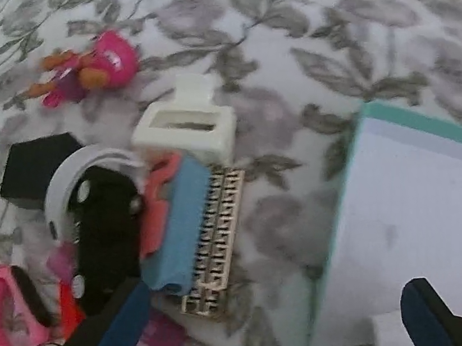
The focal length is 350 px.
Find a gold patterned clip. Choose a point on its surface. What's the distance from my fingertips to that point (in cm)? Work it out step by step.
Where the fingertips would meet: at (272, 278), depth ~ 13.1 cm
Gold patterned clip: at (207, 300), depth ~ 15.8 cm
Forward = object depth - fingertip depth = 15.8 - 13.1 = 2.7 cm
Right of the fingertips ~ -3.1 cm
Down from the fingertips ~ 1.9 cm
Distance = sqrt(forward**2 + right**2 + down**2) = sqrt(2.7**2 + (-3.1)**2 + 1.9**2) = 4.5 cm
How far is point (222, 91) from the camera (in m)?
0.217
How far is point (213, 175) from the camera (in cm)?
18.0
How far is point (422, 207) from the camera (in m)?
0.188
